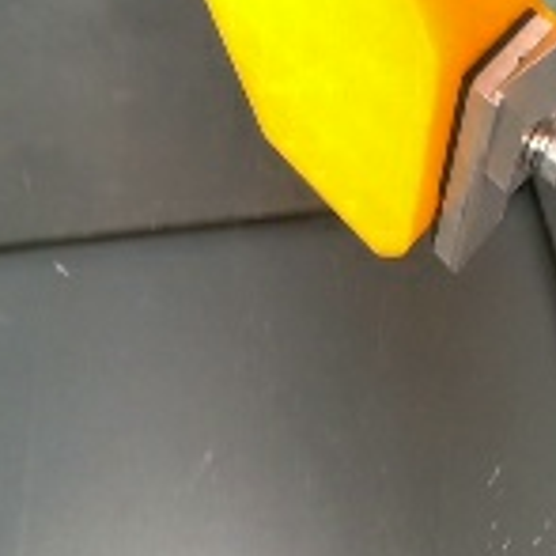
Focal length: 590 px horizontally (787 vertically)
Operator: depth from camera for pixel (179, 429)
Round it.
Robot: ~27 centimeters
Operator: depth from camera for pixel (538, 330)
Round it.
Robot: ~28 centimeters
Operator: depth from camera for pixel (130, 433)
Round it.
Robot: ~27 centimeters
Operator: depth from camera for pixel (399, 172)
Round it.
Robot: ~12 centimeters
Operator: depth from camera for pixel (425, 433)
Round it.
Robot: ~26 centimeters
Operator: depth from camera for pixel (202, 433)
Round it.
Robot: ~26 centimeters
